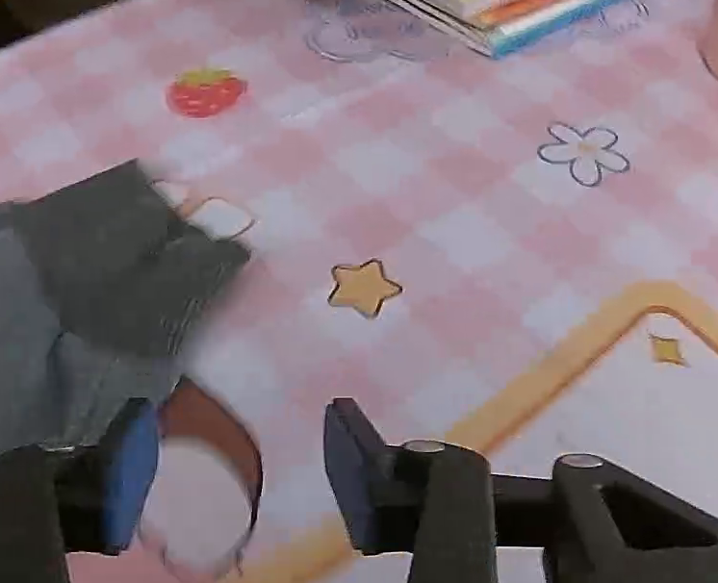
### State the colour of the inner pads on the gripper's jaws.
The inner pads on the gripper's jaws are blue.

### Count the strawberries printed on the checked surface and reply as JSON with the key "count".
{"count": 1}

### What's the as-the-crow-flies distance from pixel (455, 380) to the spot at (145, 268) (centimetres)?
Somewhere around 11.4 centimetres.

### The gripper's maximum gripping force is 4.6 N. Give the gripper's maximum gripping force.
4.6 N

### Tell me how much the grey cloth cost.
The photo can't show what the grey cloth cost.

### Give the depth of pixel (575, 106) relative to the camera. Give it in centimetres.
Roughly 32.0 centimetres.

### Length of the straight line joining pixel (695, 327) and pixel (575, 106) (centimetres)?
Around 12.9 centimetres.

